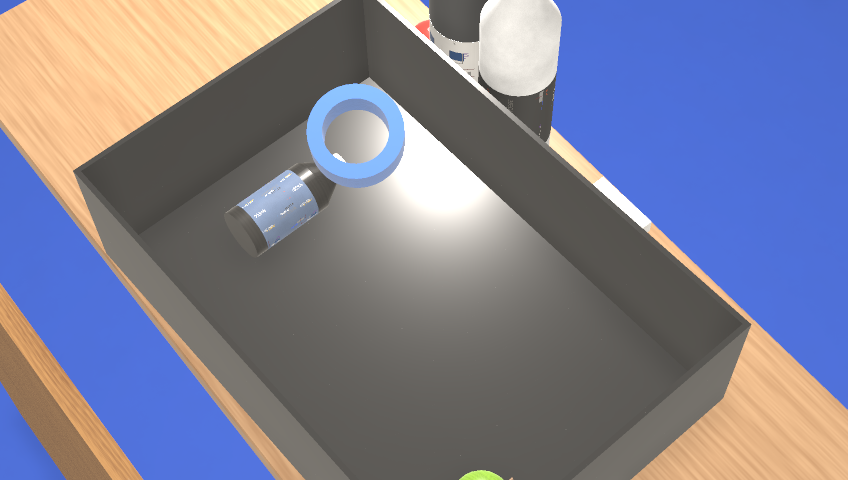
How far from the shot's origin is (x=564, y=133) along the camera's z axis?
286.2cm

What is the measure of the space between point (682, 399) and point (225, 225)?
0.58 m

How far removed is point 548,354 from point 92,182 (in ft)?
1.75

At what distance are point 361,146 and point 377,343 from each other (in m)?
0.27

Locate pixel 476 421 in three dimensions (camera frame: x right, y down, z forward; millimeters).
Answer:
(57, 196, 1513)

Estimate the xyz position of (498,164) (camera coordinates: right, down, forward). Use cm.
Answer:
(8.6, -8.7, 161.2)

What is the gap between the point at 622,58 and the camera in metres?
2.96

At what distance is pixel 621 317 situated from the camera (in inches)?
62.09

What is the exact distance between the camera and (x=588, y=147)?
2.84 meters

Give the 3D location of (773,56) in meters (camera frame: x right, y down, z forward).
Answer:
(0.736, -0.386, 2.957)

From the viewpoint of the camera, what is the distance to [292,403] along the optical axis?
5.014 ft

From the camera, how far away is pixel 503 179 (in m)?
1.63

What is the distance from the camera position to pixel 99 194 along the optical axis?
147.5 cm

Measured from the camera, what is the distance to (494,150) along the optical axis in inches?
62.93

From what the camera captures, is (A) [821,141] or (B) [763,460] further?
(A) [821,141]

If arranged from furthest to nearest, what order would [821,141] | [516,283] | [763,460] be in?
[821,141]
[516,283]
[763,460]

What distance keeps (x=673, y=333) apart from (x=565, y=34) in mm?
1579

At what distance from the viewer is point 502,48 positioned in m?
1.49

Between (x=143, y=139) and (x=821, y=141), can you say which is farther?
(x=821, y=141)

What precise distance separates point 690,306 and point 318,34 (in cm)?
53.1

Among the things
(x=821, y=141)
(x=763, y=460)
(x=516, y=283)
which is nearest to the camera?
(x=763, y=460)

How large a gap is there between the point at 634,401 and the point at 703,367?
17.3cm
